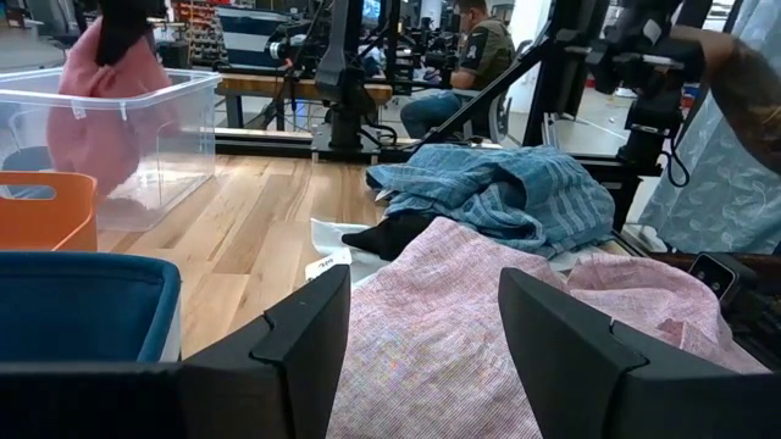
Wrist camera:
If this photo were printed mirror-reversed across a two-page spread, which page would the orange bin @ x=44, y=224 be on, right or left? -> Right.
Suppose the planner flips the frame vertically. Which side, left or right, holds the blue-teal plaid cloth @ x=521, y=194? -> Right.
